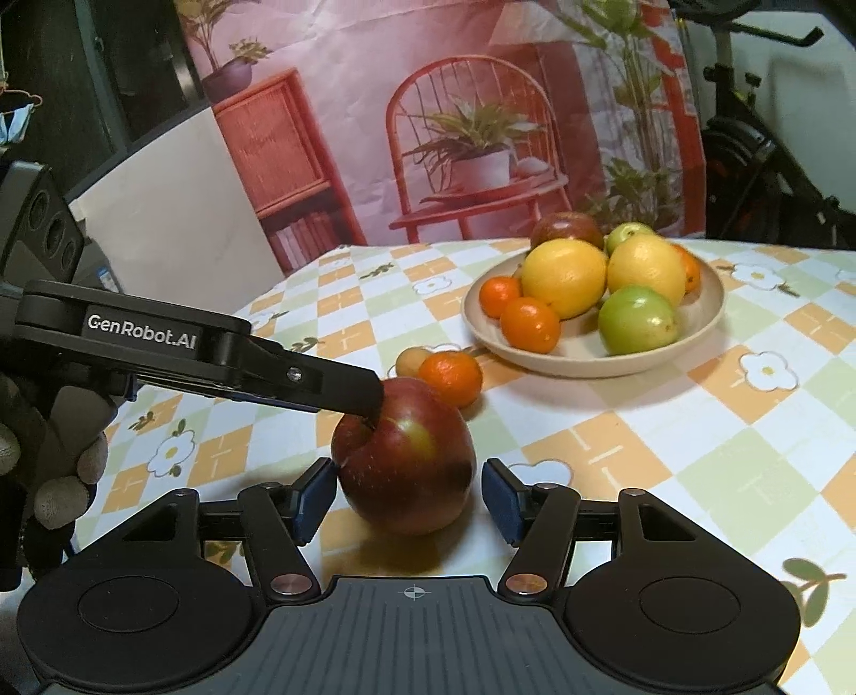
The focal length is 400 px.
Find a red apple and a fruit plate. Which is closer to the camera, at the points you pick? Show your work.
Red apple: pixel (405, 473), depth ≈ 12.3 cm
Fruit plate: pixel (702, 310), depth ≈ 22.2 cm
Compare the depths: 12.3 < 22.2
Closer to the camera: red apple
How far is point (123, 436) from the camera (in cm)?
36.3
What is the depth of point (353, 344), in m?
0.35
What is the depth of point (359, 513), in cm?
13.5
